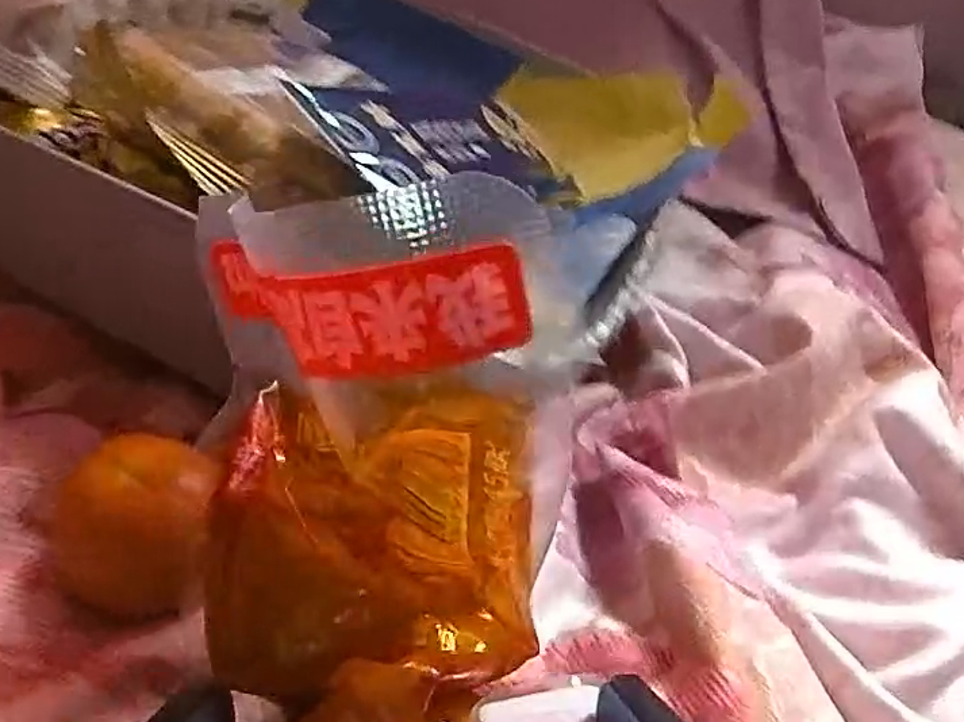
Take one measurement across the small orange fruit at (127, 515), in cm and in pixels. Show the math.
Actual span ≈ 3.3 cm
Endpoints: (108, 616), (143, 431)
Span in pixels = sqrt((143 - 108)^2 + (616 - 431)^2) = 188 px
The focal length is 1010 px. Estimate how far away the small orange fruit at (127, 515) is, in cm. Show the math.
Distance from the camera = focal length * actual span / span in pixels = 1010 * 3.3 / 188 = 17.7 cm
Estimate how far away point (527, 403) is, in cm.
13.6
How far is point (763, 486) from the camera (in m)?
0.275
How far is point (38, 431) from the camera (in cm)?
19.4
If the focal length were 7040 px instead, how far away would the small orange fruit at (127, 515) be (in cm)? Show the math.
Distance from the camera = focal length * actual span / span in pixels = 7040 * 3.3 / 188 = 123.6 cm
